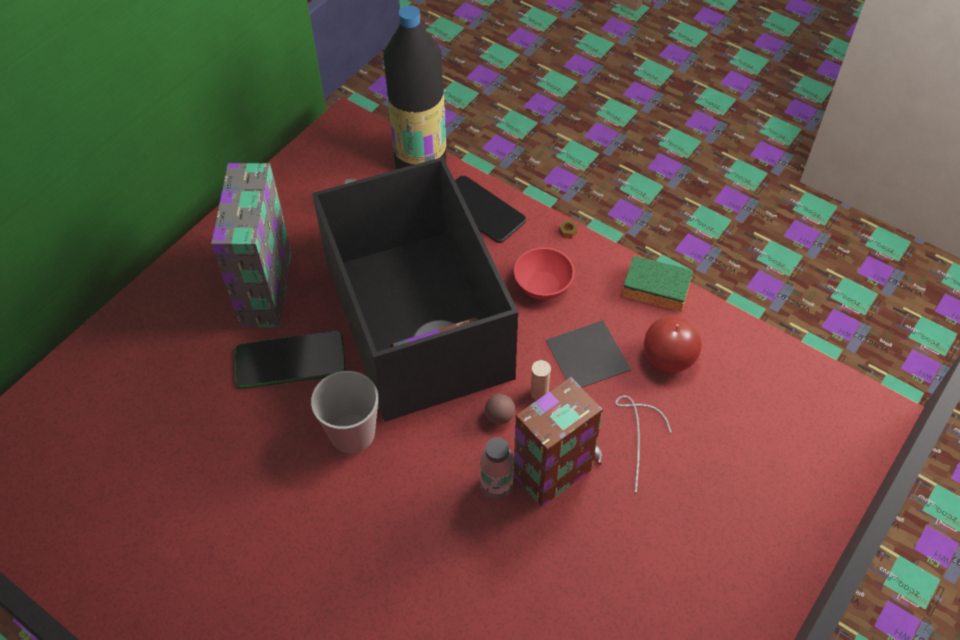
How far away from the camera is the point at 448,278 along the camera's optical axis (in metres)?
1.62

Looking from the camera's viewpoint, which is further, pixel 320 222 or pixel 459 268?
pixel 459 268

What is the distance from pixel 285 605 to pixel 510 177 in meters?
1.62

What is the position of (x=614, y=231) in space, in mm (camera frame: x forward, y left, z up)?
(2629, -339, 223)

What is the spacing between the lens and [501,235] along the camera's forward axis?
165.9 centimetres

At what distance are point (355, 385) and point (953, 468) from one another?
4.796 feet

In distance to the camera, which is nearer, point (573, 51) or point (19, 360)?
point (19, 360)

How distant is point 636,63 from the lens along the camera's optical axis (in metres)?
2.98

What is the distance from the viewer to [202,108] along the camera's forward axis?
1.66 m

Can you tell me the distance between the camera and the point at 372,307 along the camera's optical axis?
1.59m

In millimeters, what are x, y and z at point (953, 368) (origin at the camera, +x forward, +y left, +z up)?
(1330, -604, -62)

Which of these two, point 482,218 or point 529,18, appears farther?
point 529,18

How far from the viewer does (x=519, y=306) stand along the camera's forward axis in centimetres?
159.0

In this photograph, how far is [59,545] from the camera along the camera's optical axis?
1.38 metres

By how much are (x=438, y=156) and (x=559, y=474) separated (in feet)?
2.01

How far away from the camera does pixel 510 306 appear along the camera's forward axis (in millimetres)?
1381

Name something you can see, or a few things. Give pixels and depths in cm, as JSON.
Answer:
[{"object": "phone", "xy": [288, 359], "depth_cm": 152.9}, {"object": "bottle", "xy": [496, 469], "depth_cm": 134.4}]

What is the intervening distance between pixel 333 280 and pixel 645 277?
0.48 metres
